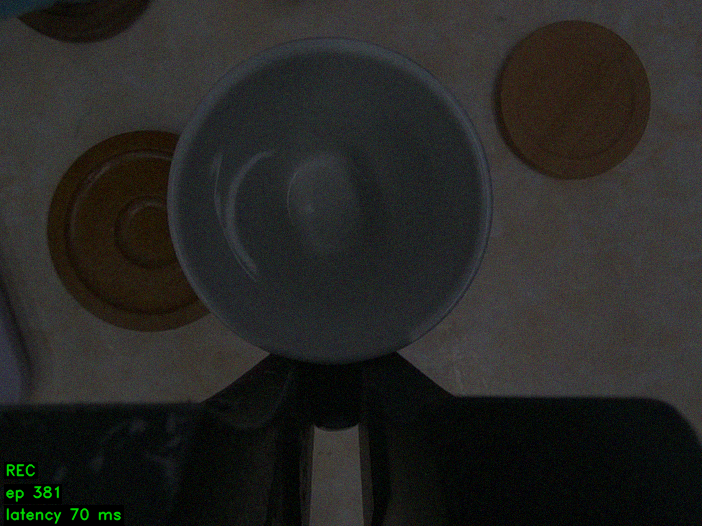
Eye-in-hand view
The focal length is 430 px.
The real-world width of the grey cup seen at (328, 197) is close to 7.2 cm.
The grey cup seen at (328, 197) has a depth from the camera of 12.2 cm.
